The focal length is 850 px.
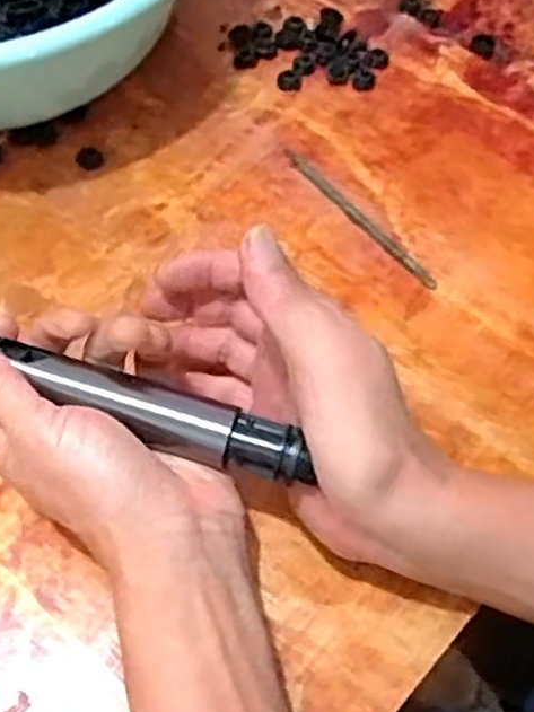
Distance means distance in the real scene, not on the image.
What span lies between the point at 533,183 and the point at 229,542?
28.8cm

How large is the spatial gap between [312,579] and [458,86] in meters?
0.315

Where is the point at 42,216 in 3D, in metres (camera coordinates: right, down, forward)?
(-0.125, -0.078, 0.467)

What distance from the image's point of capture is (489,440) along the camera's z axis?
0.425 m

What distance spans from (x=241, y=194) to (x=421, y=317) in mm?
122

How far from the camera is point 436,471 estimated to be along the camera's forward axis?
327 millimetres

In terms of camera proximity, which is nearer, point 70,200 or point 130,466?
point 130,466

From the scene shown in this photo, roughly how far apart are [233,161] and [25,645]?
28.8 centimetres

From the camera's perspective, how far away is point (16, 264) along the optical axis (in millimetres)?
450

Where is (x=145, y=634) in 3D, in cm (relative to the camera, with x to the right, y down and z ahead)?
(-4.5, 10.3, 30.4)

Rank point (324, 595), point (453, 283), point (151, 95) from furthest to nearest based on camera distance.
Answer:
point (151, 95) → point (453, 283) → point (324, 595)

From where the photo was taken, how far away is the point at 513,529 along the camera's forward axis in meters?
0.330

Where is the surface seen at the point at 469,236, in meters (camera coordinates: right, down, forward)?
(0.107, -0.064, 0.484)

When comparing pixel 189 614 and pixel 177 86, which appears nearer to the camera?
pixel 189 614

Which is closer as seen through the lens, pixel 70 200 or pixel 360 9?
pixel 70 200

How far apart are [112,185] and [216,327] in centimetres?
13.1

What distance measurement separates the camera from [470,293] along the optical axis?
0.463 metres

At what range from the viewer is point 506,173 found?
0.507 metres

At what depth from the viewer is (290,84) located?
52.7 cm

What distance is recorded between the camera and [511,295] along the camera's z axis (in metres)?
0.464

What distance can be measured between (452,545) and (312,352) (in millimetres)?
92

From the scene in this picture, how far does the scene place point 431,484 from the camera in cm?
32.4

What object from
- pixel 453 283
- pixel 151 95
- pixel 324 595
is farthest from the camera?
pixel 151 95
